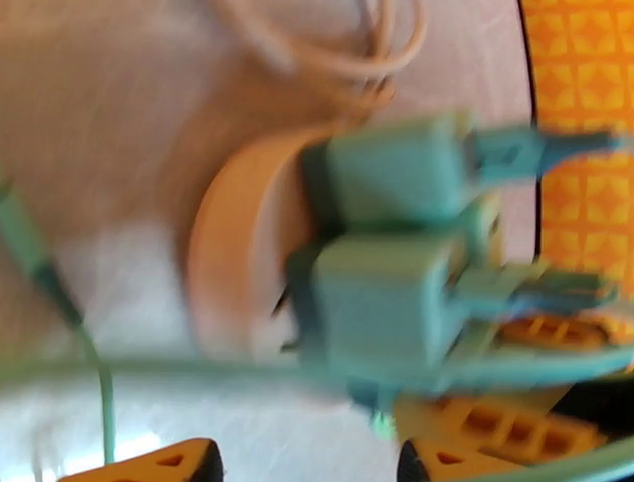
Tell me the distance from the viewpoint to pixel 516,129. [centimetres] about 9.4 cm
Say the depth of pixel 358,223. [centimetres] about 12.2 cm
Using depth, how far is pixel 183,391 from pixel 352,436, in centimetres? about 11.5 cm
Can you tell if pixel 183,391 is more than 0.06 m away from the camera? yes
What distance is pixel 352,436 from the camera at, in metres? about 0.216 m
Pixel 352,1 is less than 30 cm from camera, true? yes
